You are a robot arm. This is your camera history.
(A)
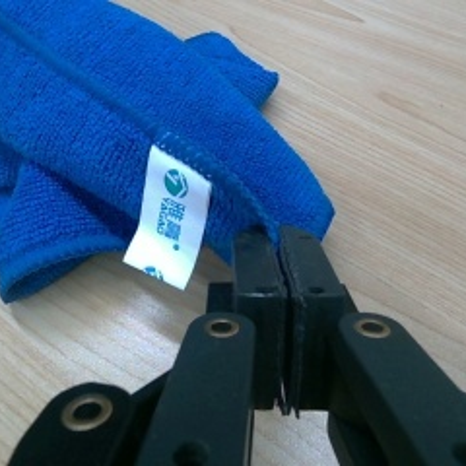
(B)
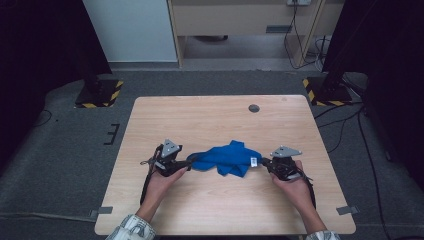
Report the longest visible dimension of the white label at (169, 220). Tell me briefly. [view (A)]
Roughly 3.2 centimetres at its longest.
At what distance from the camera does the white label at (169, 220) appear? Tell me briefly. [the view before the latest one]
11.1 centimetres or so.
